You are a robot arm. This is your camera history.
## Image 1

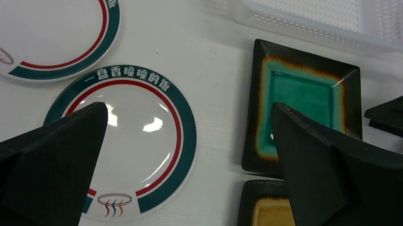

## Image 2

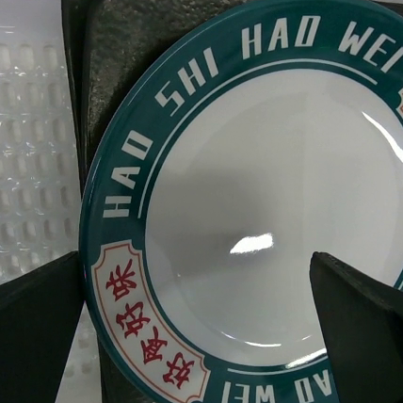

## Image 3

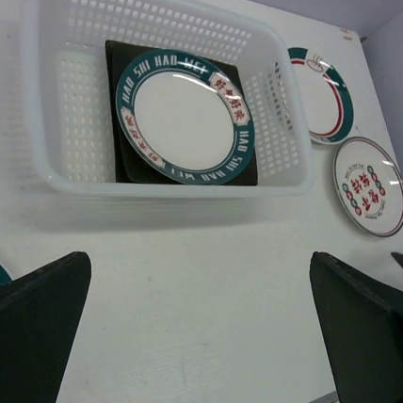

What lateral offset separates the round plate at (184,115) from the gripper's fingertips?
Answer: left by 33 mm
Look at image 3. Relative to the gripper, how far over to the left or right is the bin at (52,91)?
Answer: left by 185 mm
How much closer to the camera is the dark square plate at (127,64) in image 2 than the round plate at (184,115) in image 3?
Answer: 359 mm
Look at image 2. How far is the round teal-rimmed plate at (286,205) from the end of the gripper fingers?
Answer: about 50 mm
